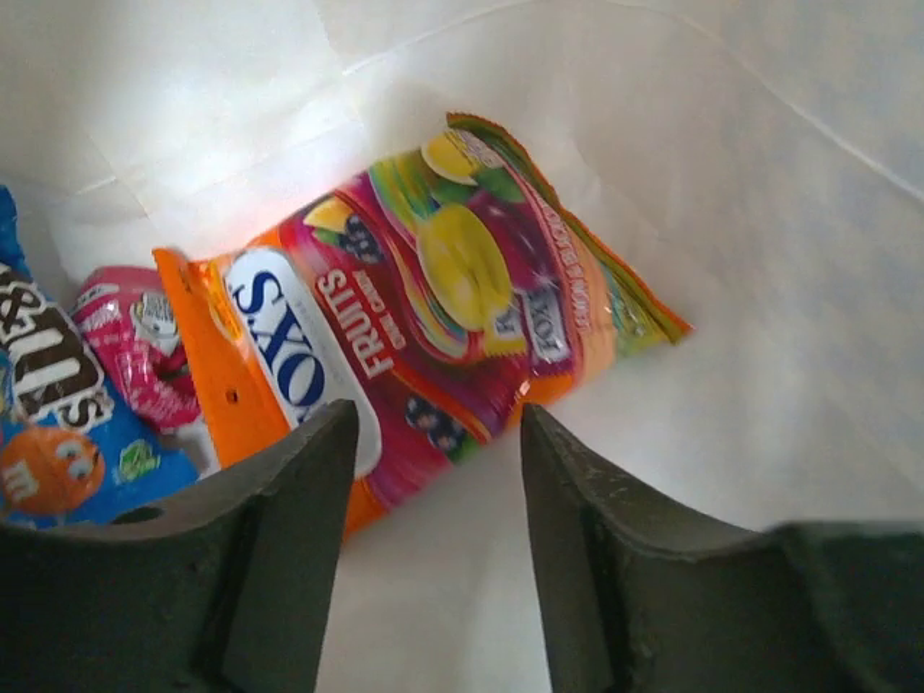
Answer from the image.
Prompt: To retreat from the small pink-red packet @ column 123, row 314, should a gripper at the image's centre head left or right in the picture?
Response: Right.

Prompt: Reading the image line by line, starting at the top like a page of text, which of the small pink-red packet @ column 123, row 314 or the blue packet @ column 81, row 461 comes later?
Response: The blue packet.

